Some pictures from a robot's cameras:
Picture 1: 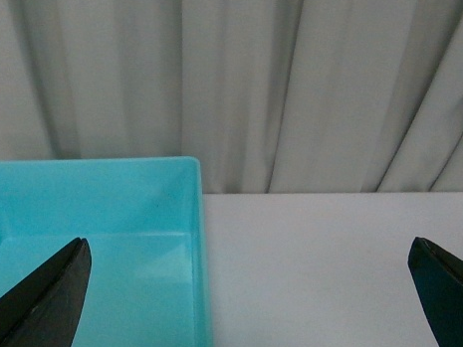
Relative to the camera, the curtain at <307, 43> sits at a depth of forty-one centimetres.
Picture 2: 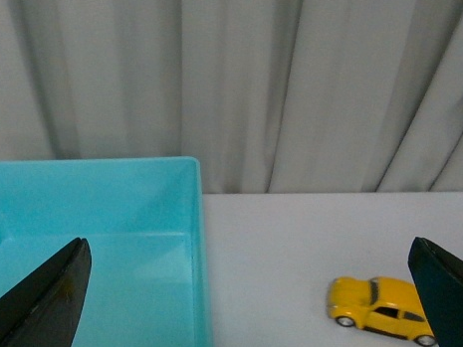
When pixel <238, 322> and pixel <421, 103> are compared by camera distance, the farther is pixel <421, 103>.
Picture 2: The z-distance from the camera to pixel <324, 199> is fifty-five centimetres.
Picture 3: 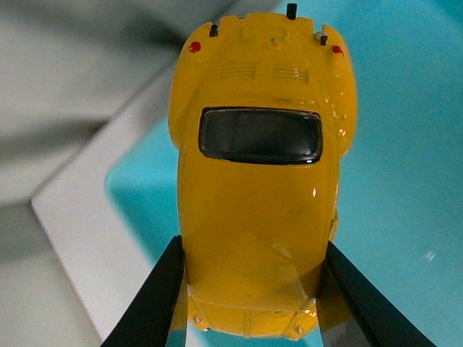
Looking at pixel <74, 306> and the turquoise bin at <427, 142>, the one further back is pixel <74, 306>.
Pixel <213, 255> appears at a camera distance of nine centimetres.
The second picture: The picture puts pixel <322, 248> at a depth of forty-seven centimetres.
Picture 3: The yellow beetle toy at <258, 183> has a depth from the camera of nine centimetres.
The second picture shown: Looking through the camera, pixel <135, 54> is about forty-one centimetres away.
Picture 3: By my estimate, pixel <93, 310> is thirty-six centimetres from the camera.
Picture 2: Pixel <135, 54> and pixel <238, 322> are twenty-nine centimetres apart.
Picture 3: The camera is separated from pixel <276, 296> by nine centimetres.
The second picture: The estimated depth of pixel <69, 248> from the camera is nine centimetres.
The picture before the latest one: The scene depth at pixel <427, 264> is ten centimetres.
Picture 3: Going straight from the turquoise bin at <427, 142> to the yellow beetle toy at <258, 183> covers twenty-two centimetres.
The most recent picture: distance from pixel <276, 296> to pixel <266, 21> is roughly six centimetres
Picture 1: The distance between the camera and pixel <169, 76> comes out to forty-three centimetres.
